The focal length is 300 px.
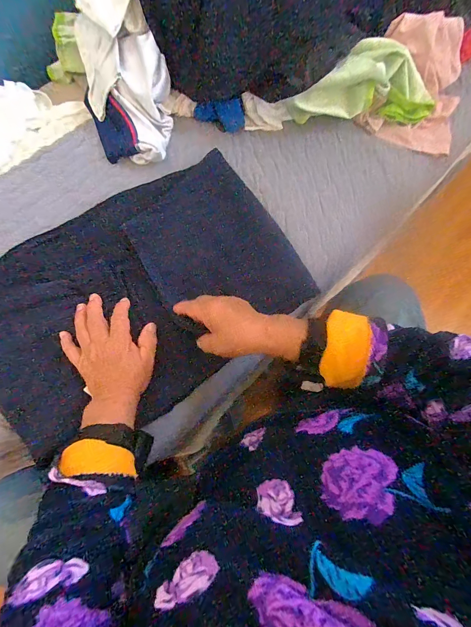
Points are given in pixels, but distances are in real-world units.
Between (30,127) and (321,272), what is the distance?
560 millimetres

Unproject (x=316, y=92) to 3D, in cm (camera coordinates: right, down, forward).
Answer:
(13.0, -35.6, 47.6)

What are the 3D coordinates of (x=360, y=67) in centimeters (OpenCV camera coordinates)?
(19.0, -37.3, 45.0)

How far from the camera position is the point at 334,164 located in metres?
0.51

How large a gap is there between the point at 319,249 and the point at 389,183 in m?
0.19

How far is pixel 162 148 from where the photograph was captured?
49.1 centimetres

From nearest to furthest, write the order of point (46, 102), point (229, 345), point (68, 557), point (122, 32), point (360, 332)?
point (68, 557)
point (360, 332)
point (229, 345)
point (122, 32)
point (46, 102)

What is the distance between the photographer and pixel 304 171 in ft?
1.67

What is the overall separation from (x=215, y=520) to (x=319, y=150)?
556mm

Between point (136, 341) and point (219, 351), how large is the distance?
121 mm

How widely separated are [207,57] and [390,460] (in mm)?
602

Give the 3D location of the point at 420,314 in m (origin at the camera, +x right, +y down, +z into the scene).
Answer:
(0.261, 0.002, 0.420)

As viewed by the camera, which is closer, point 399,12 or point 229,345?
point 229,345

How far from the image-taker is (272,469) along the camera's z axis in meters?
0.26

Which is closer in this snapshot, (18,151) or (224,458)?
(224,458)

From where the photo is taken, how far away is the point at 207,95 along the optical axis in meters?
0.51

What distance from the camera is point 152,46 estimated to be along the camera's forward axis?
46.0 centimetres

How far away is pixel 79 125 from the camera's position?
1.754 ft

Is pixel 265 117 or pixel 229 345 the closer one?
pixel 229 345

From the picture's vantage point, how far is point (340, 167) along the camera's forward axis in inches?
20.12

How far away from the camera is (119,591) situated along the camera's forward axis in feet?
0.70

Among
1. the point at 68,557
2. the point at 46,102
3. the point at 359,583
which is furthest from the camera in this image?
the point at 46,102

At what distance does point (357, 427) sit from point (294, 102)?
50.3 centimetres
